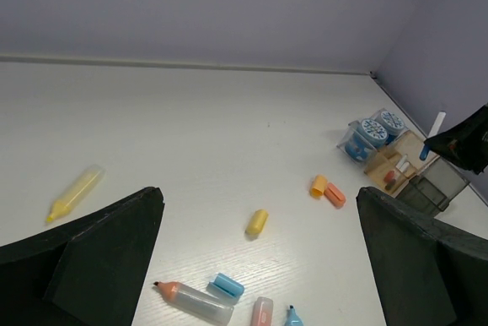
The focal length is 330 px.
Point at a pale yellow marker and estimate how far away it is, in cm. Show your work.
Location: (79, 189)
Endpoints: (47, 222), (100, 167)
Span in the image = √((100 − 47)² + (222 − 167)²) = 76 px
True span ≈ 10.1 cm
Distance = focal length × true span / span in the image = 330 × 10.1 / 76 = 43.9 cm
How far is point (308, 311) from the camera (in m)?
0.445
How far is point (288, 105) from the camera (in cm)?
76.0
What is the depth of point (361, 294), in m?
0.490
